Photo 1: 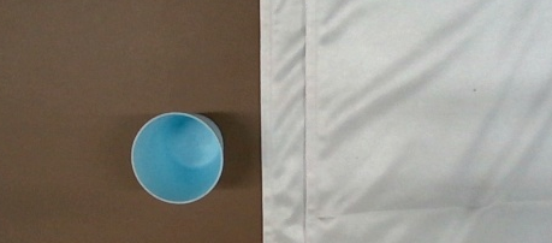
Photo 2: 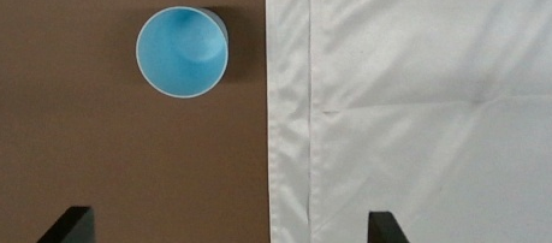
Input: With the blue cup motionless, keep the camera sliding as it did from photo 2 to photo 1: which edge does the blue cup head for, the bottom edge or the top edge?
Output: the bottom edge
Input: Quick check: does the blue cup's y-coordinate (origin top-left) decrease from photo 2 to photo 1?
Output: no
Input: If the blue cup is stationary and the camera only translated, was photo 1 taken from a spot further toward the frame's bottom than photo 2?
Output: no
